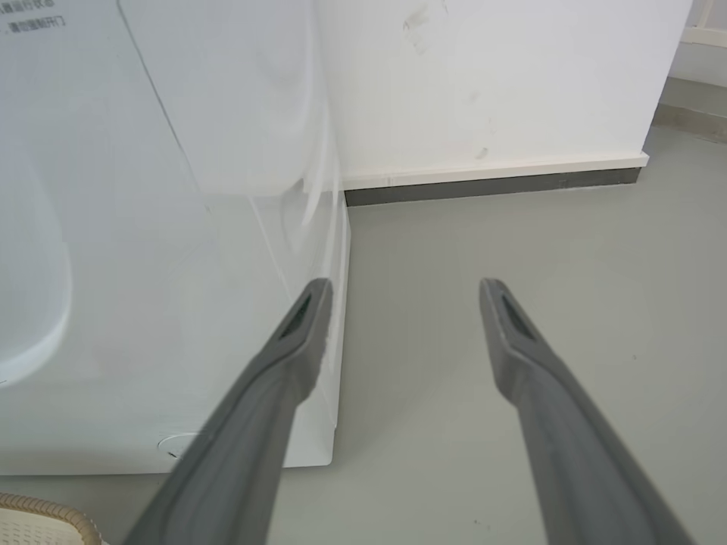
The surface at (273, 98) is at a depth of 13.0 inches.
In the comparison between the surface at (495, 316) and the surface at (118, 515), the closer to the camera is the surface at (495, 316).
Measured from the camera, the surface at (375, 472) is 18.0 inches away.
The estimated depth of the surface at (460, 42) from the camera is 26.1 inches.
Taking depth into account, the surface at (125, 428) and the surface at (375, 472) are 10.8 inches apart.
